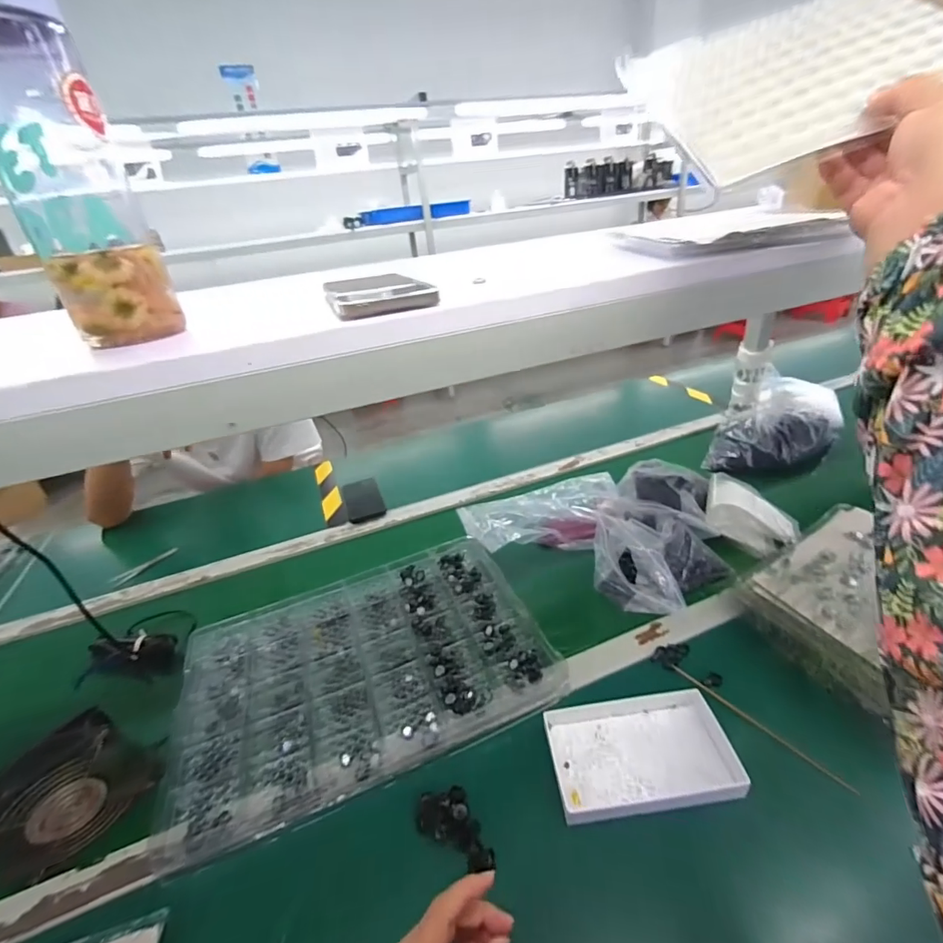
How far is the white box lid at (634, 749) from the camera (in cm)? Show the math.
Endpoints: (553, 768), (729, 741)
Real size ≈ 18.7 cm
Apparent size = sqrt((729 - 553)^2 + (768 - 741)^2) = 178 px
Focal length ≈ 460 px
Distance = focal length * real size / apparent size = 460 * 18.7 / 178 = 48.3 cm
